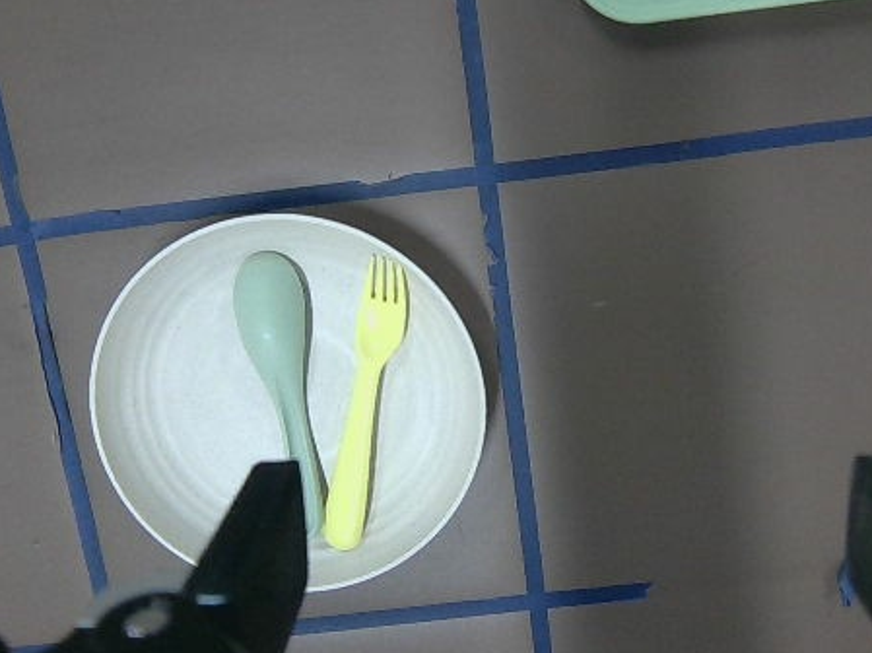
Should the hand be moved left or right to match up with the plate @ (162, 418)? left
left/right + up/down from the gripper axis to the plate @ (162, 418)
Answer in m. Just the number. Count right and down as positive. [-0.199, 0.106]
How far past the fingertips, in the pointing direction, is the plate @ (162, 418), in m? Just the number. 0.293
